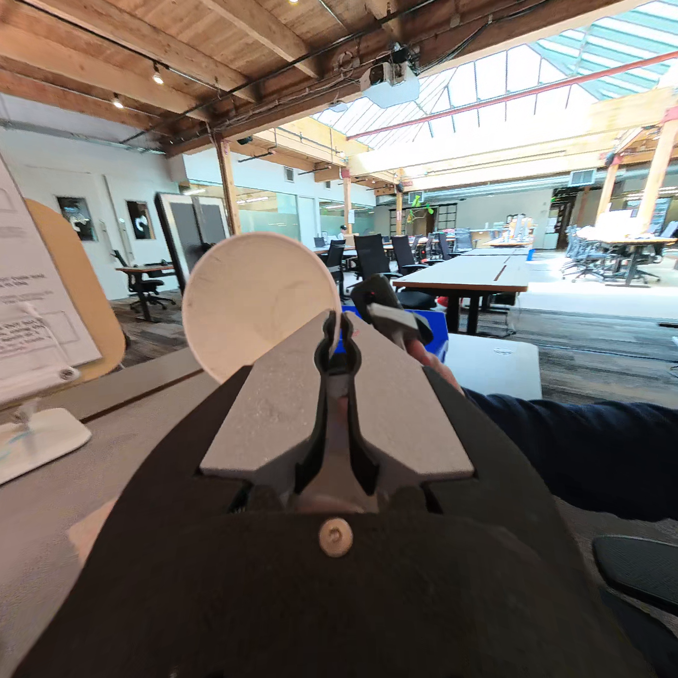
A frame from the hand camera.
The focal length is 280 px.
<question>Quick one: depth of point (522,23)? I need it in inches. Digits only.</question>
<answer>114.2</answer>
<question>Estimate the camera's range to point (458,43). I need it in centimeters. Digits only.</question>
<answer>317.8</answer>
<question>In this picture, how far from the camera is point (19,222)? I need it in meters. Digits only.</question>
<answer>0.338</answer>
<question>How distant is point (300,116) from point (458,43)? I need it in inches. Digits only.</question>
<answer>94.4</answer>
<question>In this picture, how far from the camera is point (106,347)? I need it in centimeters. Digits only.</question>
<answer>37.9</answer>
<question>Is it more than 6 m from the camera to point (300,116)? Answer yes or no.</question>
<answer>No</answer>
